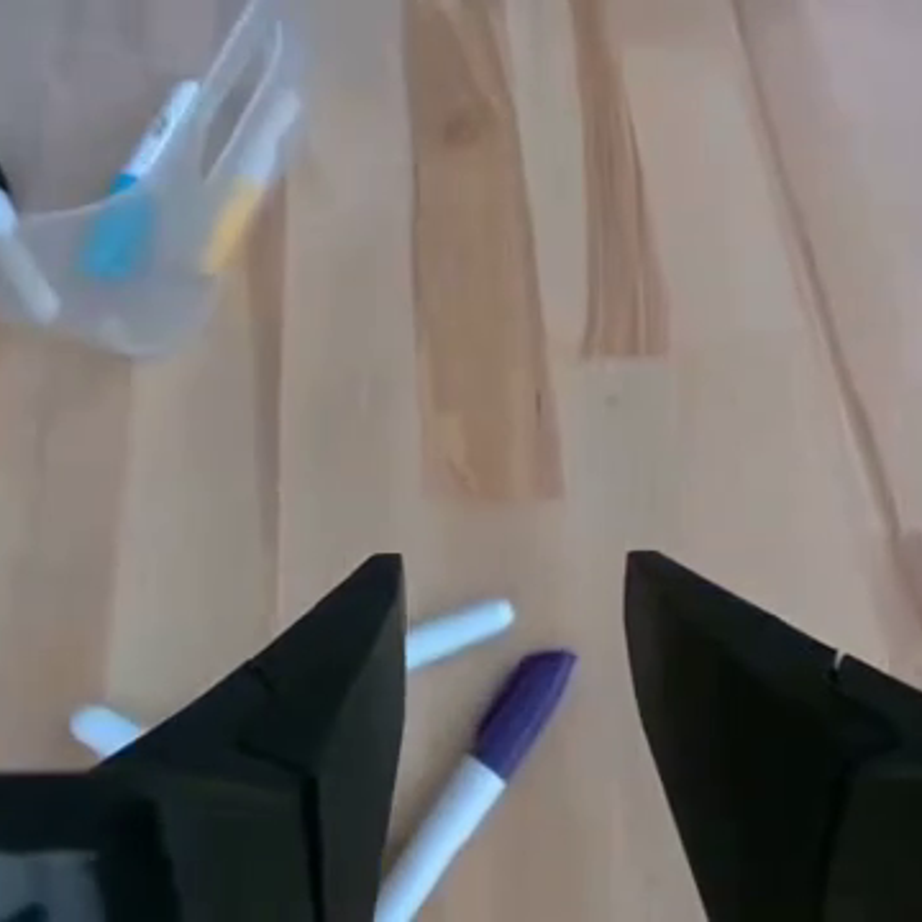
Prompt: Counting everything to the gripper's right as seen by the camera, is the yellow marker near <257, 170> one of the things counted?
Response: no

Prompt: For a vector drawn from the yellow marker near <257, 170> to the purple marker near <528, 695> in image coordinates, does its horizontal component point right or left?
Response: right

